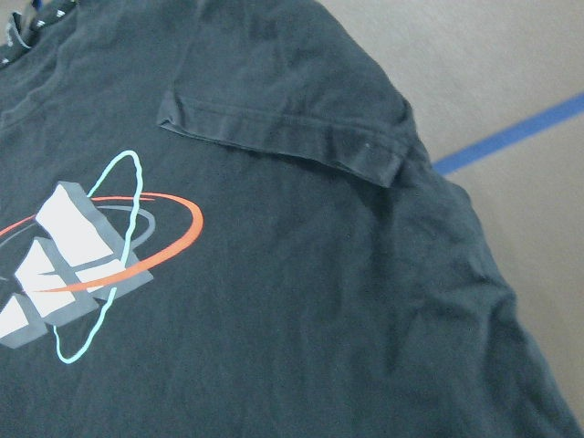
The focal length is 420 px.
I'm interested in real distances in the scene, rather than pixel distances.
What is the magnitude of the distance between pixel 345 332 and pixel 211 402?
9.5 centimetres

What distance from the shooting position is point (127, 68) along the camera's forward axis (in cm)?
33.7

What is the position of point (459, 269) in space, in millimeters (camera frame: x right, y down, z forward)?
(85, 27, 215)

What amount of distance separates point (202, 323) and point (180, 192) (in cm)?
9.3

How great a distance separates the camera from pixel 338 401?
0.232m

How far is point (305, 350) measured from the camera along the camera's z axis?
243 millimetres

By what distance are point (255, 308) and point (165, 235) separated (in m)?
0.087

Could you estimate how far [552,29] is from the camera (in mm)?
229

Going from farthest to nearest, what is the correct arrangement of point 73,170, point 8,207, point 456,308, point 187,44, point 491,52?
1. point 8,207
2. point 73,170
3. point 187,44
4. point 491,52
5. point 456,308

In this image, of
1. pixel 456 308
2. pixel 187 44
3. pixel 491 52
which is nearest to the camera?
pixel 456 308

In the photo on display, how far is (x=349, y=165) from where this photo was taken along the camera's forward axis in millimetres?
239

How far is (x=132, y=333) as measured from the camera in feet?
0.963

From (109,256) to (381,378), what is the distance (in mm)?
212

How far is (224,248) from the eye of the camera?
278 mm

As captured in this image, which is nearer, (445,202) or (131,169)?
(445,202)

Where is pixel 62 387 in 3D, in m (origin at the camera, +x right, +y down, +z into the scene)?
(-0.169, 0.125, 0.309)

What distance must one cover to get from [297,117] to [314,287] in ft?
0.337

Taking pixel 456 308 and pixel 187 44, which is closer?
pixel 456 308

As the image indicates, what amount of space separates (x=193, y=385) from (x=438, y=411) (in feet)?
0.478

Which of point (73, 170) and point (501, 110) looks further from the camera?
point (73, 170)

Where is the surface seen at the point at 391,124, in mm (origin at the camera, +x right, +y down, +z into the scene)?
(52, -49, 223)

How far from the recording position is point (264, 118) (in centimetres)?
27.0

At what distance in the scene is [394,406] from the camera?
0.726 feet
